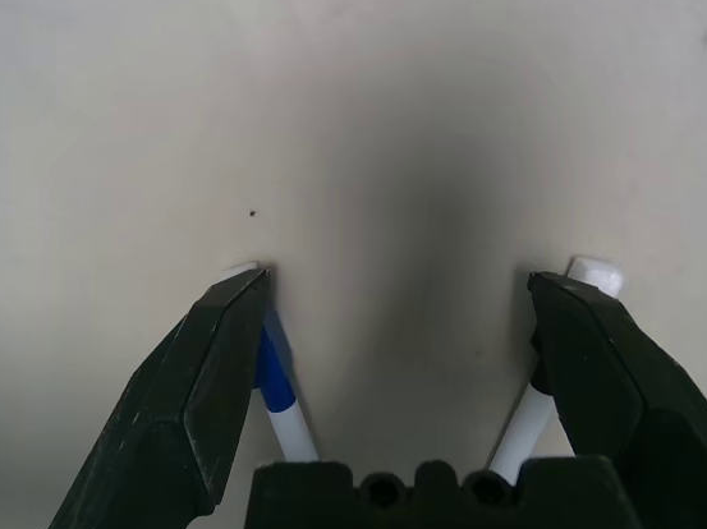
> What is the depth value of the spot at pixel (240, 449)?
15.7 cm
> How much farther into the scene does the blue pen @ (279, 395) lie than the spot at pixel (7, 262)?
2.1 cm
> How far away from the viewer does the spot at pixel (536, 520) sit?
5.8 cm
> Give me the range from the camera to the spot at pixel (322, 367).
14.6 cm
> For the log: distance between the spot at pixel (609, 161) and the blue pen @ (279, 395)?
10.7 cm
